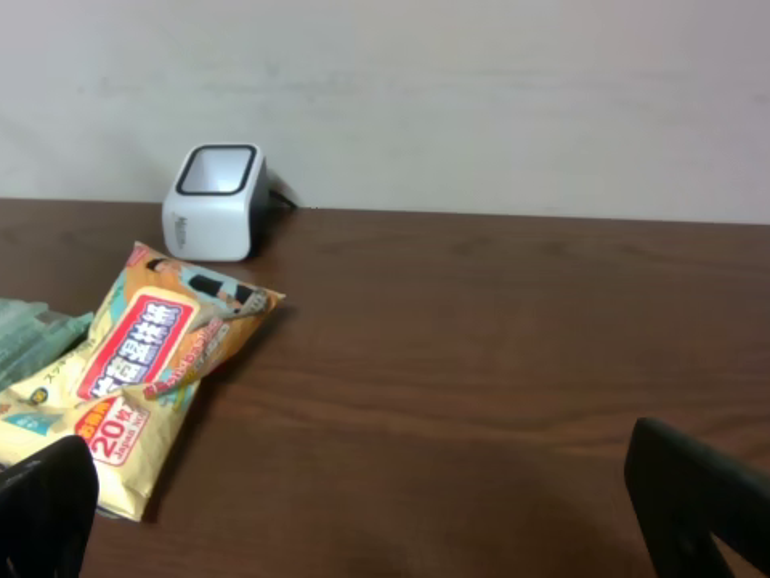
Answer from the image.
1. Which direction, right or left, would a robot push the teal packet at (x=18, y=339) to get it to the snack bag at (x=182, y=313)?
right
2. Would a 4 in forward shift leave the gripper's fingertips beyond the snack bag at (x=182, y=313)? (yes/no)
no
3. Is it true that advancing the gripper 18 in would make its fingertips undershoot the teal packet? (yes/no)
no
